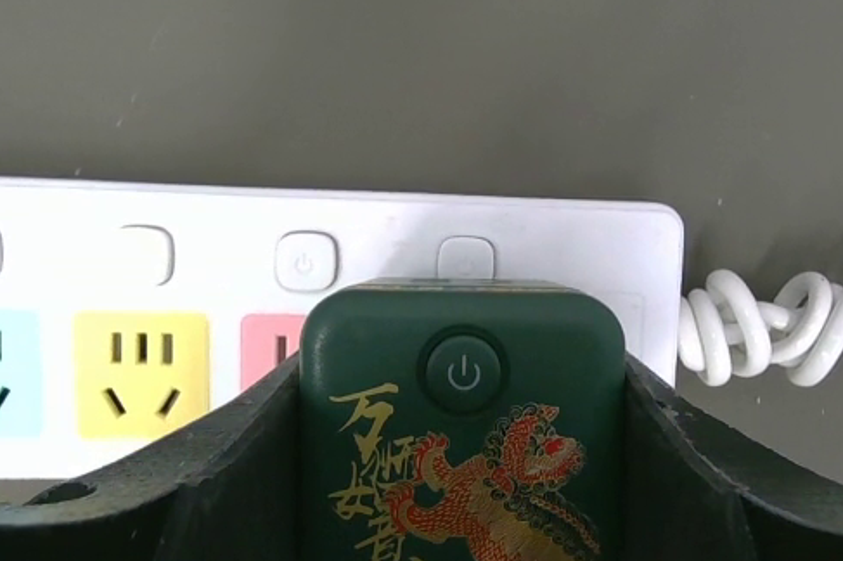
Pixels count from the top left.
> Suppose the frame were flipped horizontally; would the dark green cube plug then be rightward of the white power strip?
no
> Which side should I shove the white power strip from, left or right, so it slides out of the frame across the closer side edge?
right
